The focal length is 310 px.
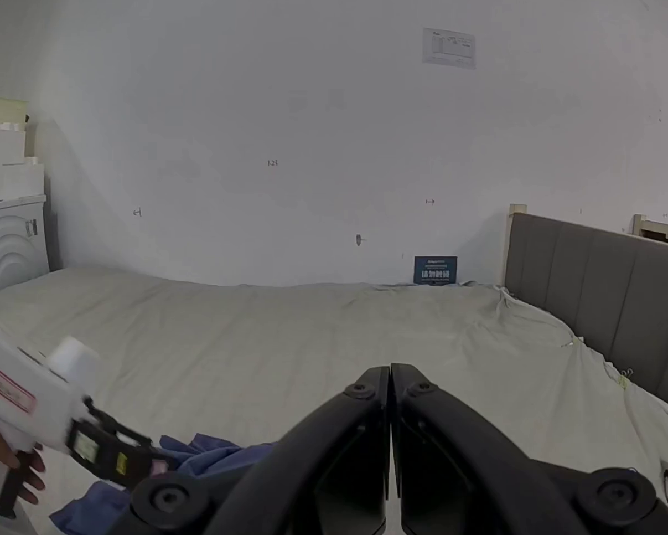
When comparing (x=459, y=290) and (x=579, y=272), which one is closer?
(x=579, y=272)

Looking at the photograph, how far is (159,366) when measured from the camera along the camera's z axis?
2.037 ft

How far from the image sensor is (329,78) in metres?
1.05

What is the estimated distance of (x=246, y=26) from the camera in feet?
3.30

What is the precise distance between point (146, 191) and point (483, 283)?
1.50 meters

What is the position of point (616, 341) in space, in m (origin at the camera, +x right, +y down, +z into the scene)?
(0.586, 0.184, 0.475)

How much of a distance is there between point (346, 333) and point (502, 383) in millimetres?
404

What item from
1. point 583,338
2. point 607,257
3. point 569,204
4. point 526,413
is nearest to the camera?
point 526,413

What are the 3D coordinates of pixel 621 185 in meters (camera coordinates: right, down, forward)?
(1.381, -0.368, 1.045)

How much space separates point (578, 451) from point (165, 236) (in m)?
1.48

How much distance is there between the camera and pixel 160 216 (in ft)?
4.04

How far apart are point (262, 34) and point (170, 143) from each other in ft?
1.90

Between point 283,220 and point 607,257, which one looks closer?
point 607,257

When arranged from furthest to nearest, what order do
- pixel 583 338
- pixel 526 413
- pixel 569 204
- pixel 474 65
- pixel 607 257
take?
pixel 569 204, pixel 474 65, pixel 583 338, pixel 607 257, pixel 526 413

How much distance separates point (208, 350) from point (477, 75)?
1315 millimetres

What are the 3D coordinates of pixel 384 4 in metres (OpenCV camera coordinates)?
(0.153, -1.038, 0.946)

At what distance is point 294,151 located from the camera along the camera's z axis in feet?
3.72

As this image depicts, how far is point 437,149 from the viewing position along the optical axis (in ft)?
3.58

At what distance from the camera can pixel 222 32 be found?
1018 millimetres

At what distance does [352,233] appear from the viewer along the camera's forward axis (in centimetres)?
119.7

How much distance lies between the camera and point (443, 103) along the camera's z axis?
1.04 metres

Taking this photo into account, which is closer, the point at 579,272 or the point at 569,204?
the point at 579,272

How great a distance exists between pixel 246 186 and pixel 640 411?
1.34 metres
